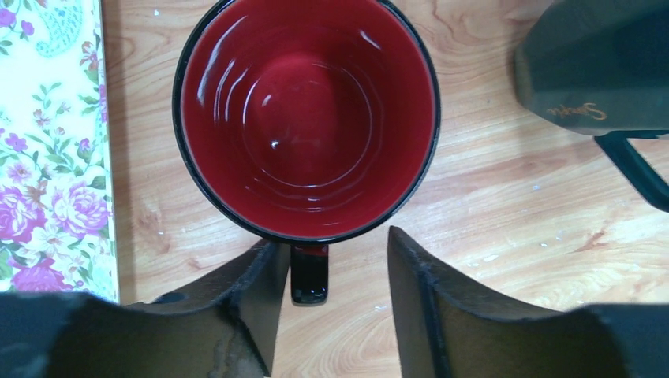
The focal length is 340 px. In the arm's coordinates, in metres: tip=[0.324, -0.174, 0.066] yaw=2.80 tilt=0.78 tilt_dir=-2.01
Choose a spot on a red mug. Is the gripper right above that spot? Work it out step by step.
Red mug: at (305, 105)
Spot straight below the gripper: (328, 210)
Error right in the image ≈ -0.013 m
Error up in the image ≈ 0.056 m
Image right, in the arm's axes = (cos(yaw), sin(yaw)) = (cos(2.80), sin(2.80)) = (-0.942, 0.335)
Image up, in the arm's axes = (-sin(yaw), cos(yaw)) = (-0.335, -0.942)
Move = error right × image right + error up × image up = -0.013 × (-0.942, 0.335) + 0.056 × (-0.335, -0.942) = (-0.007, -0.057) m
Goal = tip + move = (0.324, -0.174) + (-0.007, -0.057) = (0.317, -0.231) m
Distance to move = √((-0.007)² + (-0.057)²) = 0.057 m
Lined up (within 0.02 m)? 0.057 ≥ 0.02, so no
